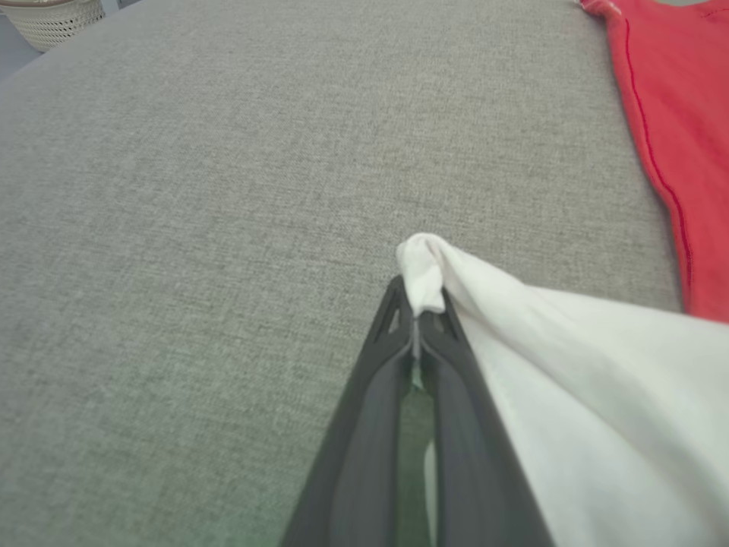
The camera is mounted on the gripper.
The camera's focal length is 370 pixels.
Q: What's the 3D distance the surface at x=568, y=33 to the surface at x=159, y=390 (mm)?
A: 253 mm.
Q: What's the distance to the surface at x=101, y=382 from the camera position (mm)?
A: 108 mm.
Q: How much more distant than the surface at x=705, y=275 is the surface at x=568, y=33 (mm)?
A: 92 mm.
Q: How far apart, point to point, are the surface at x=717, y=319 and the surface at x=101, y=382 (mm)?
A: 171 mm.
